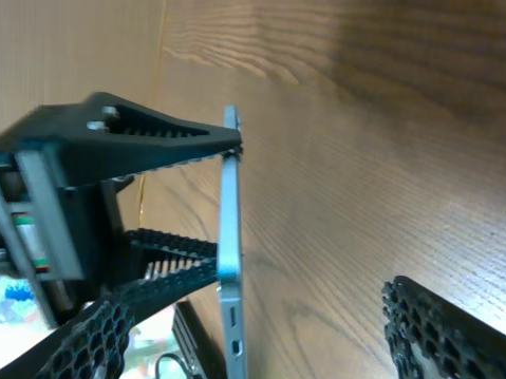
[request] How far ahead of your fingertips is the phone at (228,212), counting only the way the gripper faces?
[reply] Still 38mm.
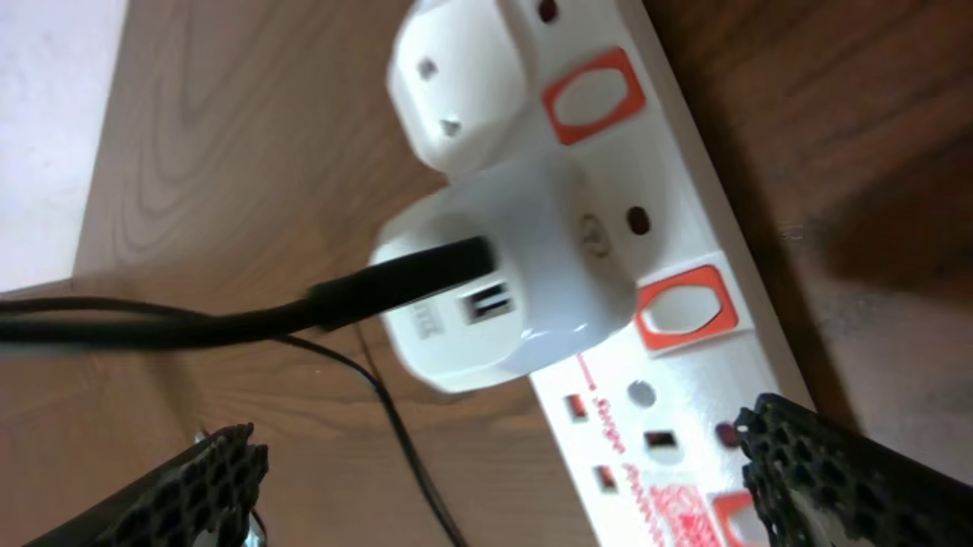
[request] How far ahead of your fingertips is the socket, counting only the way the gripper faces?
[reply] Still 21mm.
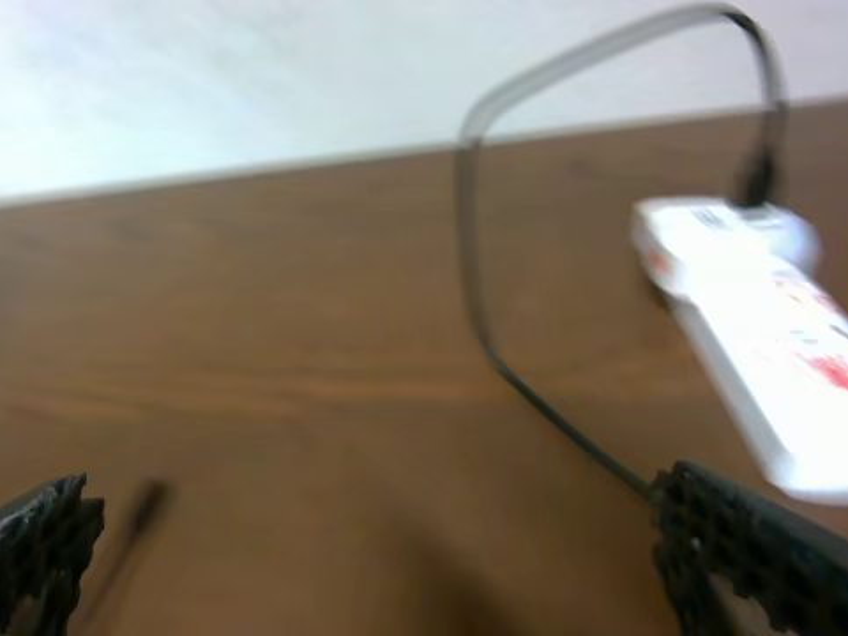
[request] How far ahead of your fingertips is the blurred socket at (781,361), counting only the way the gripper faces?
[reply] Still 149mm.
